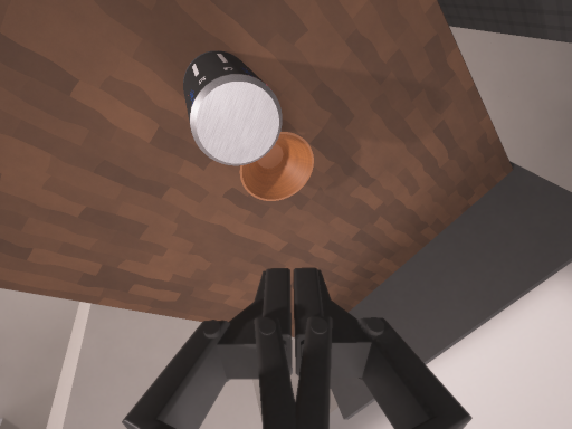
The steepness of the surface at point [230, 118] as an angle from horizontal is 0 deg.
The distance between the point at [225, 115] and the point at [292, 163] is 6.6 inches.
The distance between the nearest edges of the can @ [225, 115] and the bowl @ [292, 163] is 0.7 inches.
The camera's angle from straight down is 42 deg.
